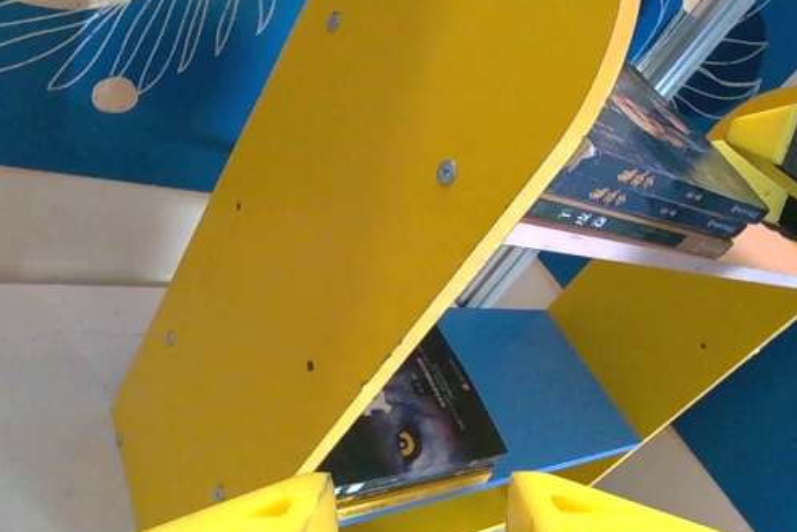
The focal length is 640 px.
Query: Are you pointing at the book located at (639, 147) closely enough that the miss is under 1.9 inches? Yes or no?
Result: No
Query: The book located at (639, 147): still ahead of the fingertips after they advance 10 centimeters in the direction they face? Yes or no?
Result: Yes
